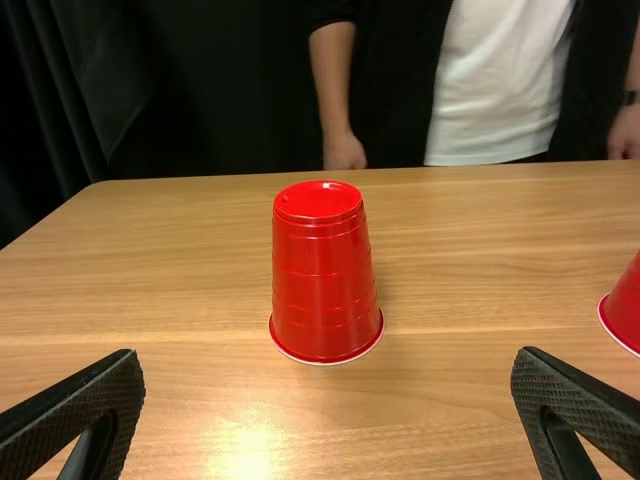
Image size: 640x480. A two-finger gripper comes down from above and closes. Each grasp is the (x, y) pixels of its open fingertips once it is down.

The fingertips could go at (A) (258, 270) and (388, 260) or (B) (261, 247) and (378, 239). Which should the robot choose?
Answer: B

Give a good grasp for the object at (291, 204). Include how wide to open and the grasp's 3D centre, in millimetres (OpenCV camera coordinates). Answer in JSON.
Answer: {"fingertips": [[257, 246], [382, 239]], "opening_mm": 89, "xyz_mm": [-2, 3, 277]}

